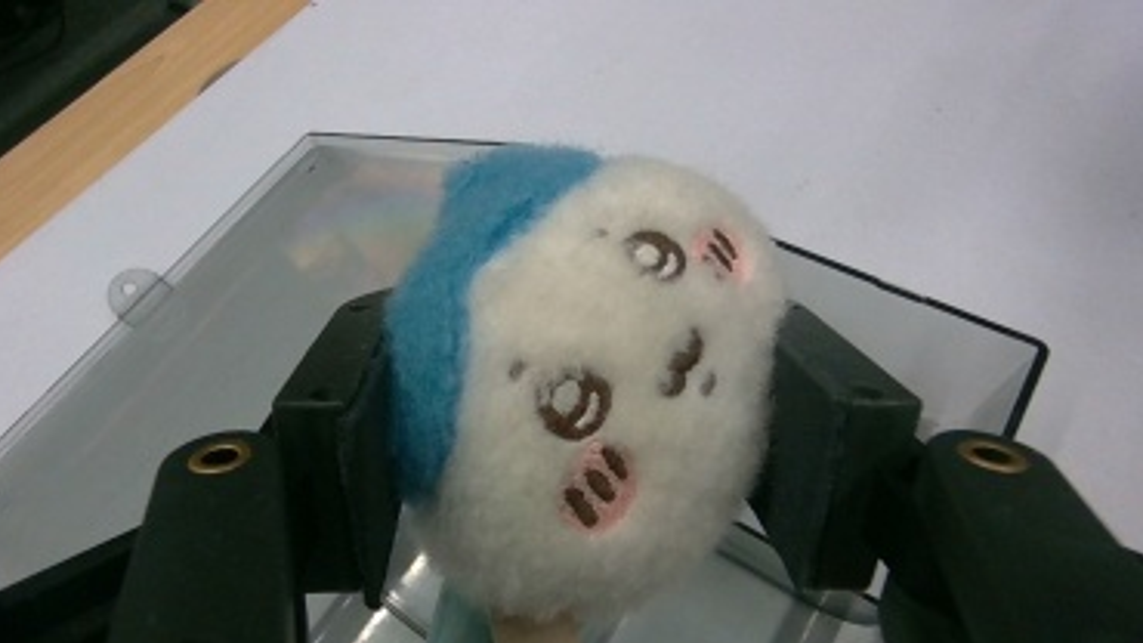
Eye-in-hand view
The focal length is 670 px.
[request] How far should the jaws open to grab the small plush toy? No need to be exact.
[reply] I'd put it at 5 cm.
[request] Can you tell how far the small plush toy is from the camera? No need to be exact.
[reply] The depth is 7 cm.
